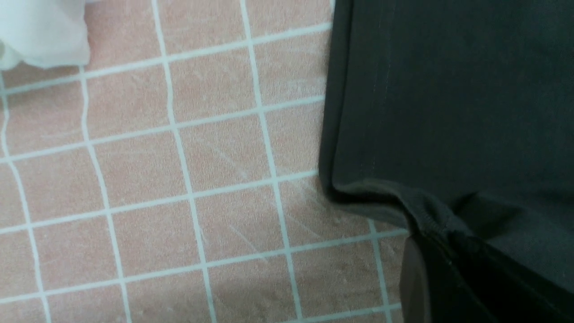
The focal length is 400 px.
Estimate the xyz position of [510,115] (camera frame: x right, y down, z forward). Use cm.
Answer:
(11.2, -2.6, 20.6)

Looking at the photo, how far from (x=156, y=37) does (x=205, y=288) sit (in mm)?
143

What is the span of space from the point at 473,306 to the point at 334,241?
0.458 ft

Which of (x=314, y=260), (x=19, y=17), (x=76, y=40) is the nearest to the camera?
(x=19, y=17)

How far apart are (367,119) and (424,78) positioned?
0.036 metres

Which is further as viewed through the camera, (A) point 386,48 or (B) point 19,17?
(A) point 386,48

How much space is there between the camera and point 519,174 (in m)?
0.205

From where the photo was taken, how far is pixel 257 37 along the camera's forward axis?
22.1 cm

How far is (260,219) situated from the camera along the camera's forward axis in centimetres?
22.6

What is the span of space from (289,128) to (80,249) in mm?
139

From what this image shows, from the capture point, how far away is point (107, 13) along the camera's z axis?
226mm

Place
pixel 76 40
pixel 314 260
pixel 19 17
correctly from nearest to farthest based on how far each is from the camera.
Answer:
pixel 19 17 < pixel 76 40 < pixel 314 260

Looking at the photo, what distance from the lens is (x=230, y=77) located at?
22.3 cm

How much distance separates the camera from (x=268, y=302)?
228 mm

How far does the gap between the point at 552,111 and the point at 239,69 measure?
0.532 feet

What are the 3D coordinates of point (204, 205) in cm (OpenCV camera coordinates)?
(-4.7, 2.2, 22.8)

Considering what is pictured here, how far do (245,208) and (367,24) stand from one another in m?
0.118

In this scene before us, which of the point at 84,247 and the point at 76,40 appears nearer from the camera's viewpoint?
the point at 76,40

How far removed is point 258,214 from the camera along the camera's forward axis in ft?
0.742

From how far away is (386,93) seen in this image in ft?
0.698

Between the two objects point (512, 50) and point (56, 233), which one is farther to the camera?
point (56, 233)

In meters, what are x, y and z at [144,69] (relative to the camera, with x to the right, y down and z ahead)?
(-0.080, -0.054, 0.226)

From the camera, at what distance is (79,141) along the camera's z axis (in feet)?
0.754
